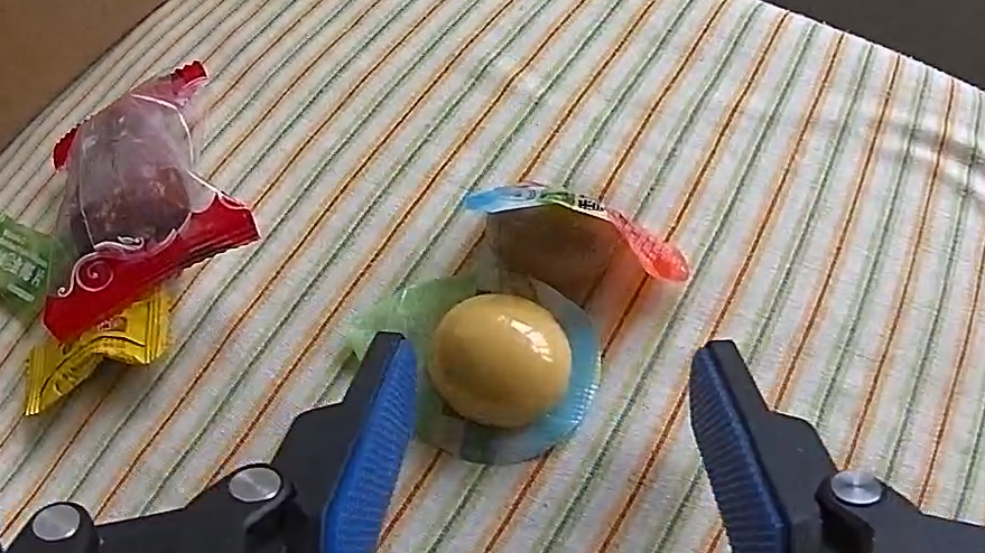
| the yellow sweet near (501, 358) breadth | 3 cm |
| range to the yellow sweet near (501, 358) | 12 cm |
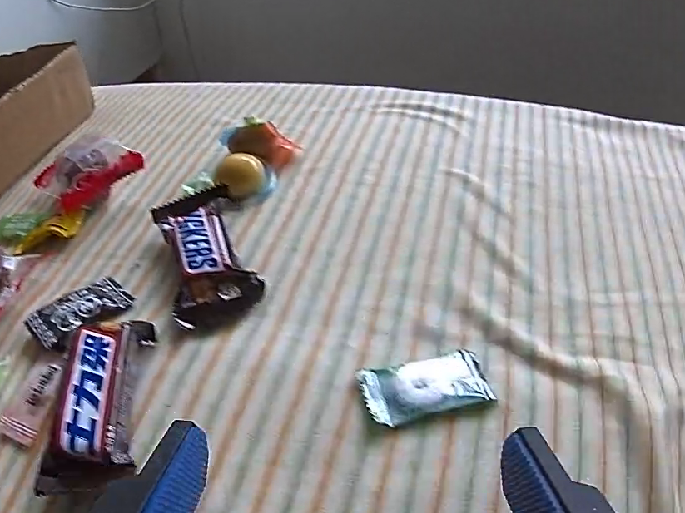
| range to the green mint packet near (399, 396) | 18 cm |
